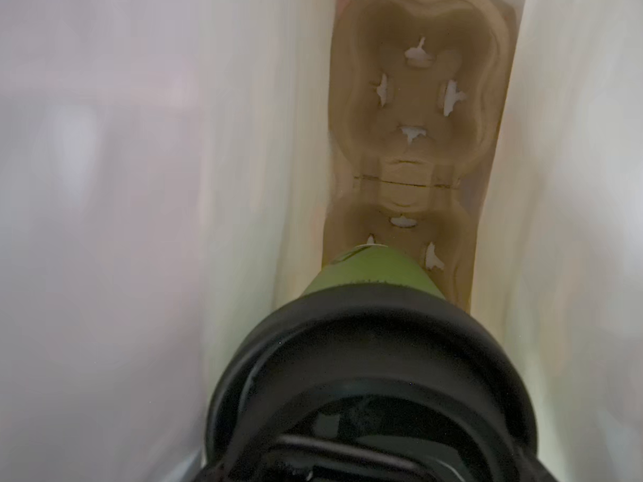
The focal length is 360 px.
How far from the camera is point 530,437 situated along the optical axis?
0.265ft

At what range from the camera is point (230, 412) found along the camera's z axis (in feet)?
0.283

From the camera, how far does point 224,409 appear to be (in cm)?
8.6

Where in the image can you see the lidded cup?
(372, 337)

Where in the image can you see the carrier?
[416,89]

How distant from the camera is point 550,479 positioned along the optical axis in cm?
6.7

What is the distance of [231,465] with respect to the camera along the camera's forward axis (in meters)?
0.073
